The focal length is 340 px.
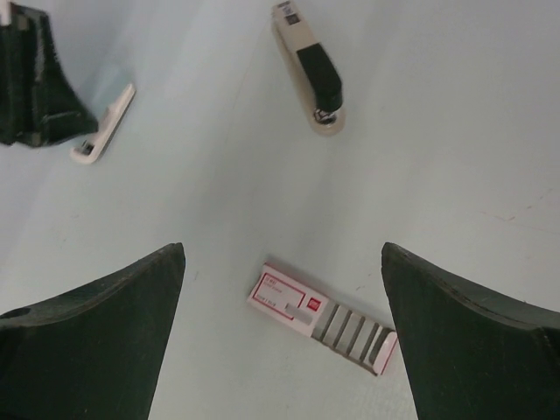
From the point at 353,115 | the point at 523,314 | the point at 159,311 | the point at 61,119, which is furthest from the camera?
the point at 353,115

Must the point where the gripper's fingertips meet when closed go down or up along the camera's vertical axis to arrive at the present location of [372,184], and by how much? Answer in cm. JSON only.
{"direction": "up", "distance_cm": 4.5}

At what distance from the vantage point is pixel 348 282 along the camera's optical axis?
31.4cm

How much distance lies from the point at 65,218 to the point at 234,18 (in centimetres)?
29.9

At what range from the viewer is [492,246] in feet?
1.007

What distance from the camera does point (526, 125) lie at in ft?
1.085

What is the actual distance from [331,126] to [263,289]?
176 mm

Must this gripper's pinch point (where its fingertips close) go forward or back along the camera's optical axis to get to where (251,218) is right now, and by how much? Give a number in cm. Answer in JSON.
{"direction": "forward", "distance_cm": 19.1}

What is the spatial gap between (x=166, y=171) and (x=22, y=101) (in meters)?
0.142

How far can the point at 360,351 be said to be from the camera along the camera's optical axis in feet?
0.976

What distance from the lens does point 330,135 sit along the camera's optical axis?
0.352 metres

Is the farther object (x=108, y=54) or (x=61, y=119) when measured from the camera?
(x=108, y=54)

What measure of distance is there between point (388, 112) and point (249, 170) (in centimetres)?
15.4

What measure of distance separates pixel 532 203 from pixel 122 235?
1.316 ft

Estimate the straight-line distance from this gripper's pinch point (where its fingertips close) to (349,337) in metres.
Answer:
0.188

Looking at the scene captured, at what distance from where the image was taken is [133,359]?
0.100 meters

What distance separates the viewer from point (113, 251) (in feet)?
1.150

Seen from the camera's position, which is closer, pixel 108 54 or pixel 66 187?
pixel 66 187

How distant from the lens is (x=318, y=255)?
323 millimetres

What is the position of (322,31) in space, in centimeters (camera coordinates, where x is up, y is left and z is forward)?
(20.6, -4.4, 38.5)

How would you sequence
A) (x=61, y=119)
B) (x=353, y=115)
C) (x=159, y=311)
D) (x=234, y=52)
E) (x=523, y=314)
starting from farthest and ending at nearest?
(x=234, y=52), (x=353, y=115), (x=61, y=119), (x=159, y=311), (x=523, y=314)

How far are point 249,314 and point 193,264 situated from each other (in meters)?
0.074

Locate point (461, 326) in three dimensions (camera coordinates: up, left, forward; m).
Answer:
(-0.028, -0.043, 0.082)

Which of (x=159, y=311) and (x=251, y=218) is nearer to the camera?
(x=159, y=311)

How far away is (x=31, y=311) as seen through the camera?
76 mm

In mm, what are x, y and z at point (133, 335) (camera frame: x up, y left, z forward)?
(-36, 44, 100)

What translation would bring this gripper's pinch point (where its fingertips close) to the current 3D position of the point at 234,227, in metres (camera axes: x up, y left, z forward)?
(0.003, 0.047, 0.191)
